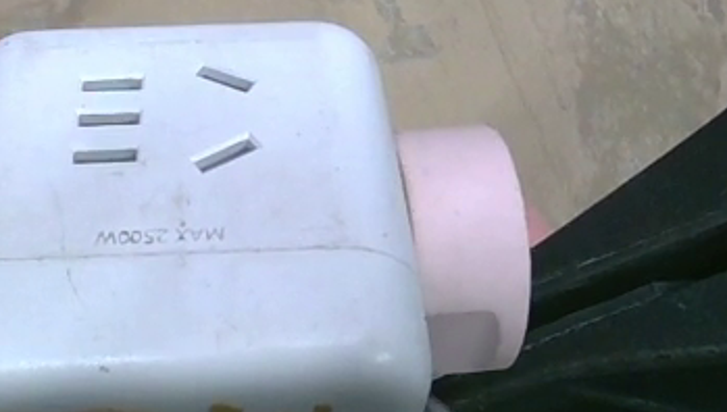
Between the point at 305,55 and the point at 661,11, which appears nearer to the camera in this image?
the point at 305,55

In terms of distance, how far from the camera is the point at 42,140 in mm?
102

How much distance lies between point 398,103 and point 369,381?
13.00 inches

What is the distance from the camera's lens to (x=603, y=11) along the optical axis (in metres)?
0.494

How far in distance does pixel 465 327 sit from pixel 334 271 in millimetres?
34

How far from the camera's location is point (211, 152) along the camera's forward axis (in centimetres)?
10.3

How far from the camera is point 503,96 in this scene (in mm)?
443

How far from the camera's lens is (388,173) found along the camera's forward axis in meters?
0.107

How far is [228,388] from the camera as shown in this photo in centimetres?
8.8

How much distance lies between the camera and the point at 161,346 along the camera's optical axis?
87 millimetres

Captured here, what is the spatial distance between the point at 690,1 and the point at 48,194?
494 millimetres

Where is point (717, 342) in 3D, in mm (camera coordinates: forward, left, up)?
(143, -54, -21)

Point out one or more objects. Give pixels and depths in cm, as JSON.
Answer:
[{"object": "white cube", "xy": [165, 269], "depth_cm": 9.3}]

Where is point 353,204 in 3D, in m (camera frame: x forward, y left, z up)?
(0.101, 0.002, 0.000)

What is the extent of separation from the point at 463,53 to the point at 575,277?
29.8cm

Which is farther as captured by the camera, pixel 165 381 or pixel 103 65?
pixel 103 65

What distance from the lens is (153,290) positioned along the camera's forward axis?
91 mm

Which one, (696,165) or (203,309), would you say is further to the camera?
(696,165)
